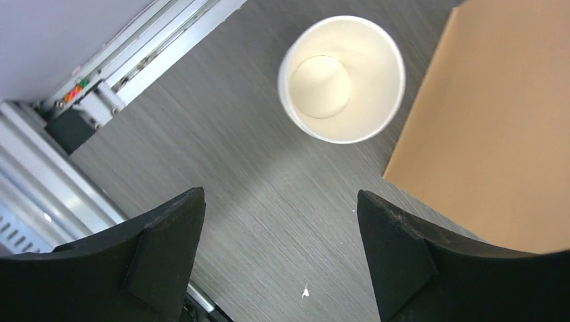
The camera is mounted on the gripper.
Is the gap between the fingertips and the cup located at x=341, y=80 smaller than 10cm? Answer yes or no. no
